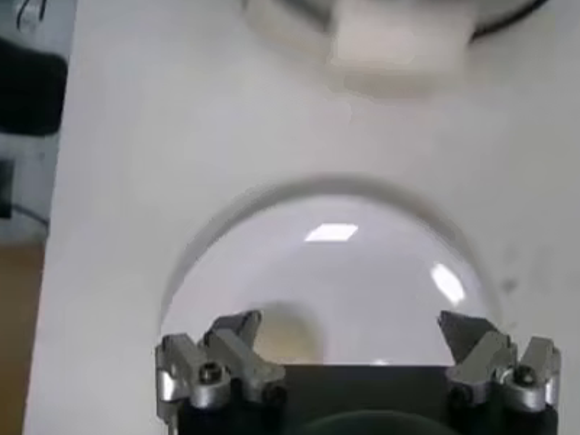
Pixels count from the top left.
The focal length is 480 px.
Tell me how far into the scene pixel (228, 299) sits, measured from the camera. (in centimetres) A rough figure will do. 44 cm
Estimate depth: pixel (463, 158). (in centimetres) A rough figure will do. 46 cm
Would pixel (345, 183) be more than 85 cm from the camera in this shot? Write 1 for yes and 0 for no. 0
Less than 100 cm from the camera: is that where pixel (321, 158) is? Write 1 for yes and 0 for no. 1
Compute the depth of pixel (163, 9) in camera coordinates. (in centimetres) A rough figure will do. 47 cm
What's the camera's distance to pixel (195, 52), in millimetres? 472 mm
